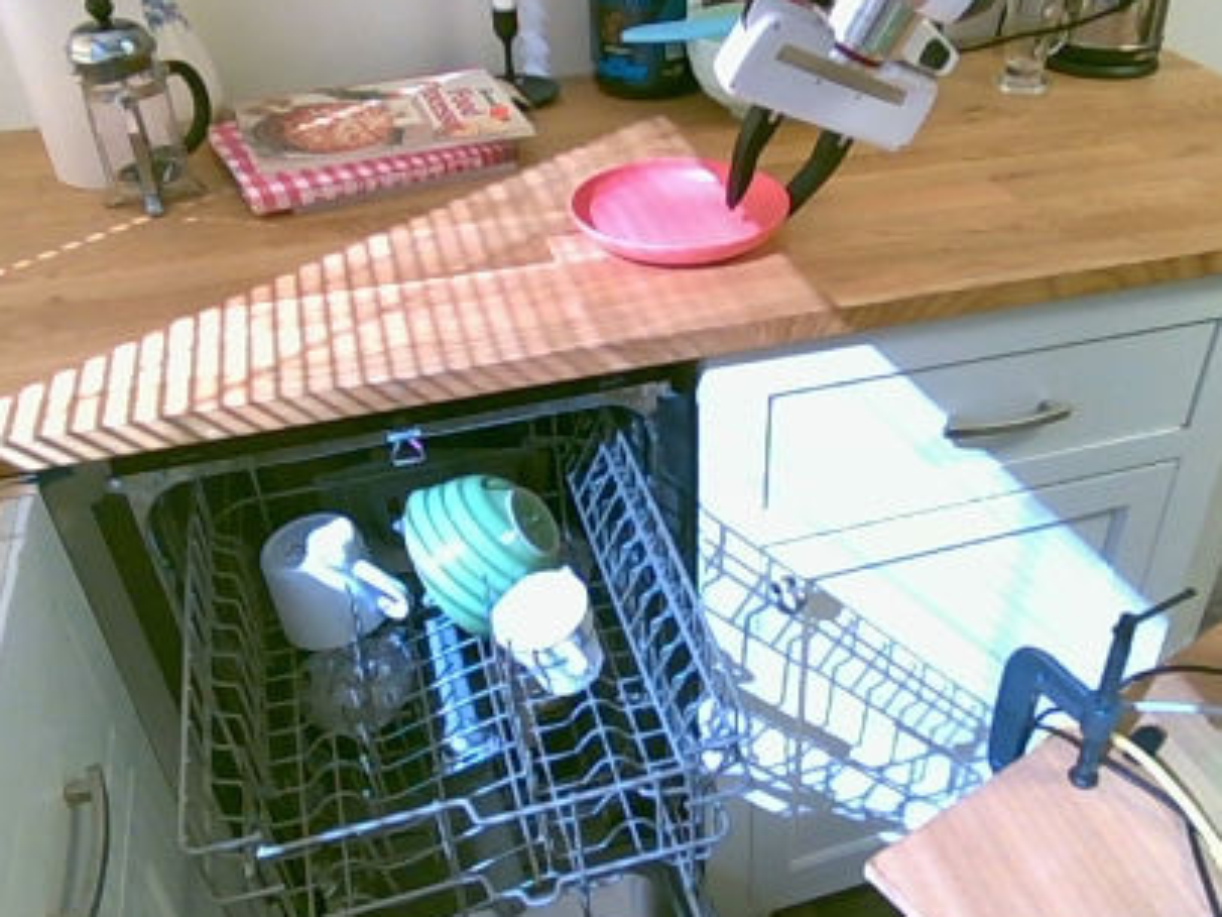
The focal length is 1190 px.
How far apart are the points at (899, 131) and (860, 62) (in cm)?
9.6
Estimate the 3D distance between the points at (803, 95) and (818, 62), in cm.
2.8
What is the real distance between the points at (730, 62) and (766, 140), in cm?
8.2
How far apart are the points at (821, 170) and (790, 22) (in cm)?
14.9
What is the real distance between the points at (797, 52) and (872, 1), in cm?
6.9
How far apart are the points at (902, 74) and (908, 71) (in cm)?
0.5
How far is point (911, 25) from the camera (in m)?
0.94
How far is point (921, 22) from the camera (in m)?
0.94
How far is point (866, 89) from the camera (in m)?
0.99
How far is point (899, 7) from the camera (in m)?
0.92
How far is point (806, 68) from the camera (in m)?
0.96
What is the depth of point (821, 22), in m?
0.94
